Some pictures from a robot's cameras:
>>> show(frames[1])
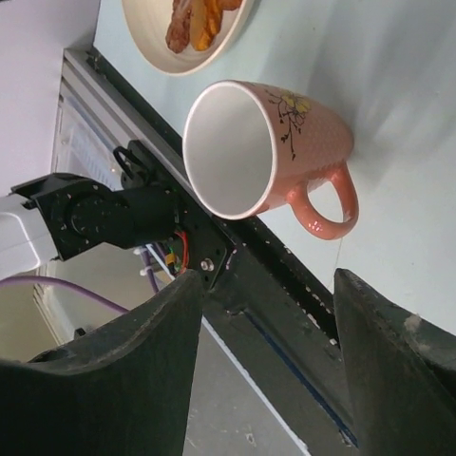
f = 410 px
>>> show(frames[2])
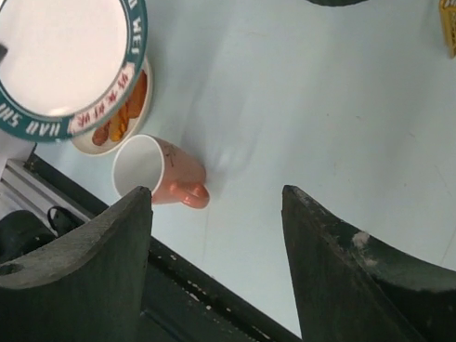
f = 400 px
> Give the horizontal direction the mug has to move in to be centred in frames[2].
right
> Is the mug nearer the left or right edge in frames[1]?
right
